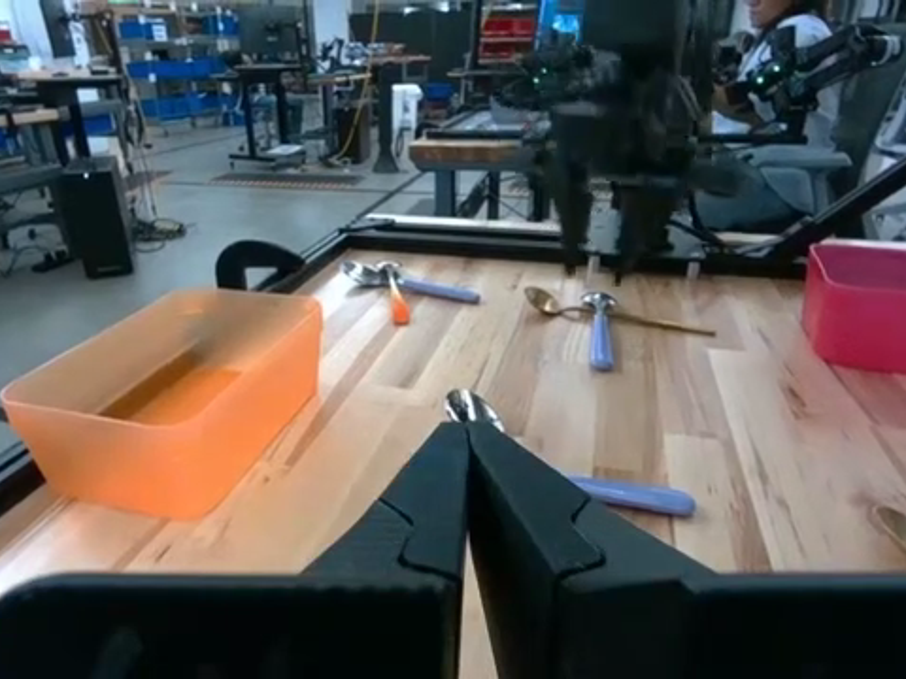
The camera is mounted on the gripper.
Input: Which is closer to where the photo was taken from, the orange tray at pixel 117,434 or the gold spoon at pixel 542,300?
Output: the orange tray
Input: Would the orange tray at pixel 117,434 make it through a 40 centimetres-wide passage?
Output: yes
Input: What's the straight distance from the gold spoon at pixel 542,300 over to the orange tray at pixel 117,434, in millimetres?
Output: 411 millimetres
